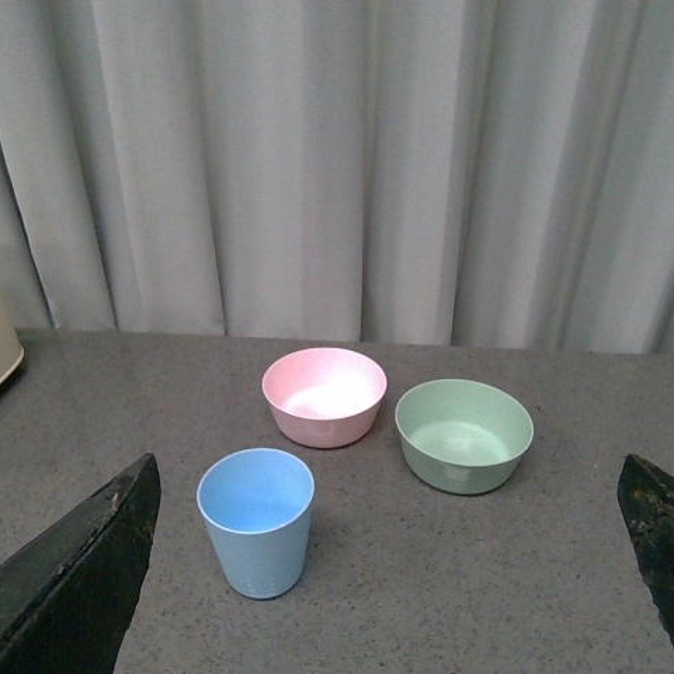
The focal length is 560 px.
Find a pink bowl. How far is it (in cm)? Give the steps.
Location: (323, 392)
Edges: (266, 397), (382, 397)
Apparent span = 382 - 266 = 116 px
True span ≈ 11.2 cm
Depth = focal length * true span / apparent span = 560 * 11.2 / 116 = 54.1 cm
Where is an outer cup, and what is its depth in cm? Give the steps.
Location: (254, 494)
Edges: (241, 450), (289, 587)
Apparent span = sqrt((289 - 241)^2 + (587 - 450)^2) = 145 px
True span ≈ 9.9 cm
Depth = focal length * true span / apparent span = 560 * 9.9 / 145 = 38.2 cm
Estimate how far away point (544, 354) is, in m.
0.671
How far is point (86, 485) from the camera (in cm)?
48.2
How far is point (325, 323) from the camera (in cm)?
68.3
